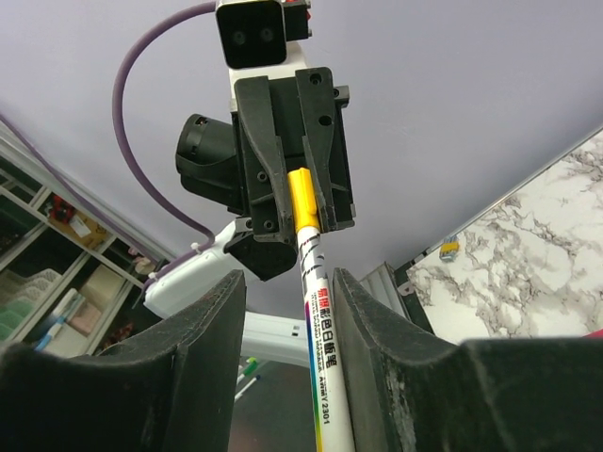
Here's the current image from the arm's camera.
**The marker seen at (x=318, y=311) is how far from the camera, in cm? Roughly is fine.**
about 13 cm

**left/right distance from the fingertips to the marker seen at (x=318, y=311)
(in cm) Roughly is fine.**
right by 1 cm

